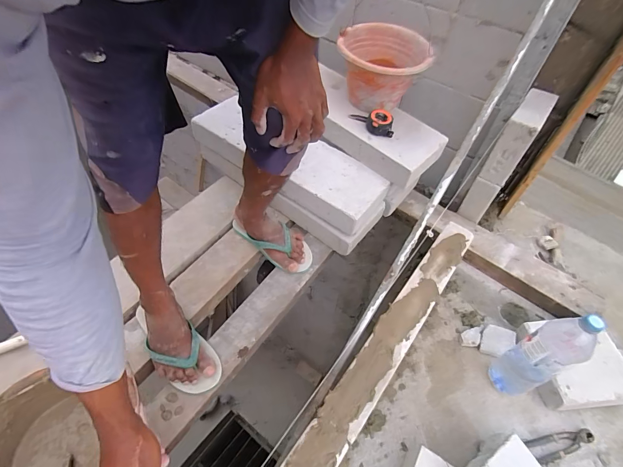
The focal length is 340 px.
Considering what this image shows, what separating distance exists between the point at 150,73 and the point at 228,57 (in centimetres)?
11.7

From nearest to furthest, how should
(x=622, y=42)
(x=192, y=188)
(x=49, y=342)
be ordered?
(x=49, y=342), (x=622, y=42), (x=192, y=188)

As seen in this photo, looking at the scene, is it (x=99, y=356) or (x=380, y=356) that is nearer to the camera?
(x=99, y=356)

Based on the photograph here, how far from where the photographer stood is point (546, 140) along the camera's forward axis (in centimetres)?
102.6

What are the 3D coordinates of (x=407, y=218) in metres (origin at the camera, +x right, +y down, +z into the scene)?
(0.320, -0.051, 1.128)

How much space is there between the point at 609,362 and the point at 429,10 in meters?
1.055

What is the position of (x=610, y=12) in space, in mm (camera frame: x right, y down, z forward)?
(709, -523, 799)

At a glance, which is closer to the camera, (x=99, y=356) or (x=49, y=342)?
(x=49, y=342)

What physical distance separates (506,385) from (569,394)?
0.409ft

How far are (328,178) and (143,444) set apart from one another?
0.692 metres

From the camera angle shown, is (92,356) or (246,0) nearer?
(92,356)

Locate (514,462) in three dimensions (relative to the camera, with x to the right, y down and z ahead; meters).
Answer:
(0.392, 0.443, 0.653)

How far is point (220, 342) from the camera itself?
0.805m

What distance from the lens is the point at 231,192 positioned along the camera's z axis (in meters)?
1.050

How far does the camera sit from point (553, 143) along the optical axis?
97.2cm

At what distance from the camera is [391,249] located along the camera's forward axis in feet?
5.510

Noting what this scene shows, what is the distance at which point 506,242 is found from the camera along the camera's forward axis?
106.4 centimetres

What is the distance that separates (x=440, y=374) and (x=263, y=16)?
0.854m

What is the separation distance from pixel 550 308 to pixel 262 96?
956 millimetres

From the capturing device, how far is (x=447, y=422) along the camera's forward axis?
0.775 m

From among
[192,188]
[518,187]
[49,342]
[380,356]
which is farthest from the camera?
[192,188]

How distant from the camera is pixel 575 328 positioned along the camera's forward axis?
662 millimetres

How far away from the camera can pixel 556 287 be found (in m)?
0.965
